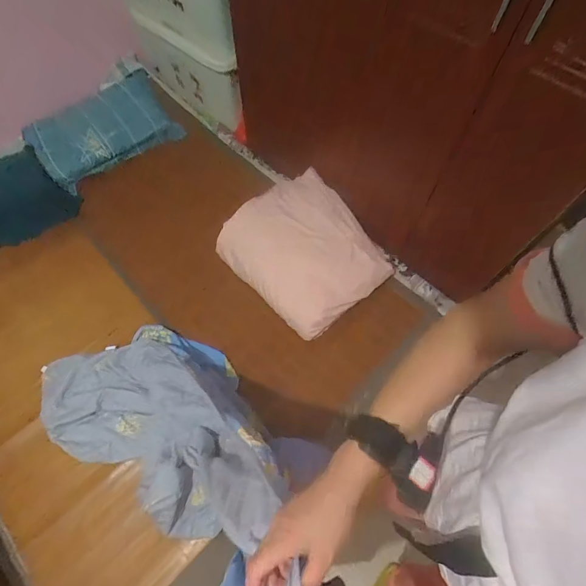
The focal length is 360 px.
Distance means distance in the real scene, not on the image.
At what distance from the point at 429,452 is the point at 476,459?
2.33 inches

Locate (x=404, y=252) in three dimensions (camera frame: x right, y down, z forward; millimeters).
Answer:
(401, -145, 1303)

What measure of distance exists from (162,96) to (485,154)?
4.682 feet

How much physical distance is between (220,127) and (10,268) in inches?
44.79

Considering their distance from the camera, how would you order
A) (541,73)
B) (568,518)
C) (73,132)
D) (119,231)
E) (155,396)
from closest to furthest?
(568,518)
(541,73)
(155,396)
(119,231)
(73,132)

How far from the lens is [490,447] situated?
11.21 inches

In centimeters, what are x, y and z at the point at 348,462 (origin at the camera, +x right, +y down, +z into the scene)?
(5.3, 16.2, 34.6)

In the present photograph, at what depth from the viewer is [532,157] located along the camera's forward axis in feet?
2.976

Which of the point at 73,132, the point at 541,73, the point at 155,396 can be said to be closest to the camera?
the point at 541,73

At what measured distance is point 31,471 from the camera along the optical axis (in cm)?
112.4

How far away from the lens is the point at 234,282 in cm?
147.3

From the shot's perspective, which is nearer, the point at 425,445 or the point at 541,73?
the point at 425,445

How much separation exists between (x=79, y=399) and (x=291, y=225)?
917mm

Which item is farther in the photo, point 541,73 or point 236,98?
point 236,98

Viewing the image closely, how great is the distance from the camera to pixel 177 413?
1084 mm

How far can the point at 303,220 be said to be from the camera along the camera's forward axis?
1.313m

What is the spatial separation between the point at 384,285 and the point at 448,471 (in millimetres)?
966

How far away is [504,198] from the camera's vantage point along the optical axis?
1045 millimetres

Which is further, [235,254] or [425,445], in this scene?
[235,254]

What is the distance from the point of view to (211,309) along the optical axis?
145.7cm

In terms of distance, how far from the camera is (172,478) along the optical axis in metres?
0.982

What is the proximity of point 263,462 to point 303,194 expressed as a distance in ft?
3.426

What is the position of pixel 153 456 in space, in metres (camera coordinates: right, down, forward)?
(-0.404, 0.472, 1.048)
